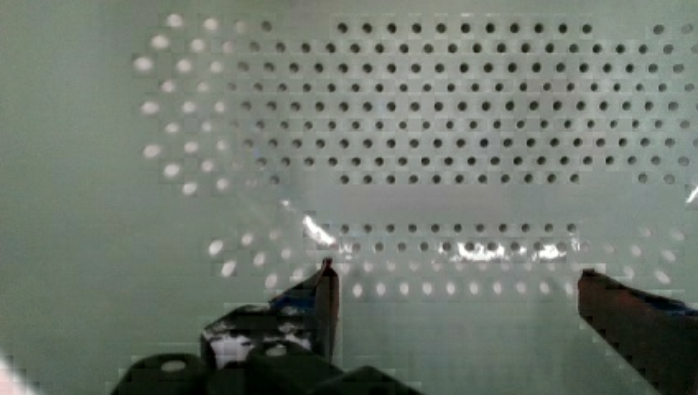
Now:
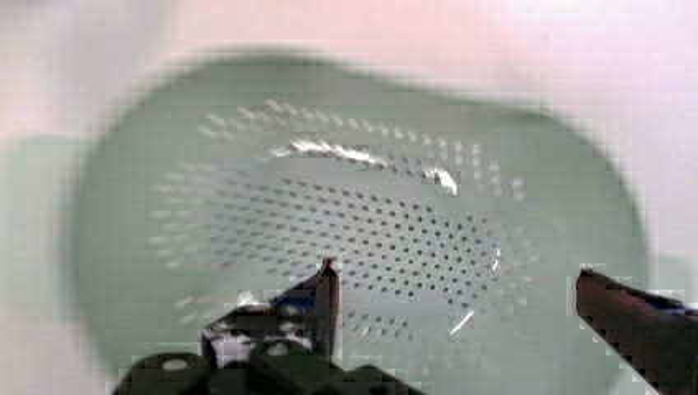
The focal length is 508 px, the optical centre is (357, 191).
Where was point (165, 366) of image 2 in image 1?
on the gripper
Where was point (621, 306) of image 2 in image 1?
on the gripper
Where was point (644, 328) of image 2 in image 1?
on the gripper
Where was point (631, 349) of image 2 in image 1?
on the gripper
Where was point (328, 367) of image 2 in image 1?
on the gripper
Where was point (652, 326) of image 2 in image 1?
on the gripper
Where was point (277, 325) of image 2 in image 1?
on the gripper
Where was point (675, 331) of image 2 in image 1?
on the gripper
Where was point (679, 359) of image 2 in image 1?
on the gripper
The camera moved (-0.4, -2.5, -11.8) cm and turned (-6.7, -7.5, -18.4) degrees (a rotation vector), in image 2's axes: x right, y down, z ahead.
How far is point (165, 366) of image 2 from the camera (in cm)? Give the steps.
In image 1: it moves with the camera, so can't triangulate
Estimated depth ≈ 9.7 cm
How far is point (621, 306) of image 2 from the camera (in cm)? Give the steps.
In image 1: it moves with the camera, so can't triangulate
Estimated depth ≈ 14.5 cm
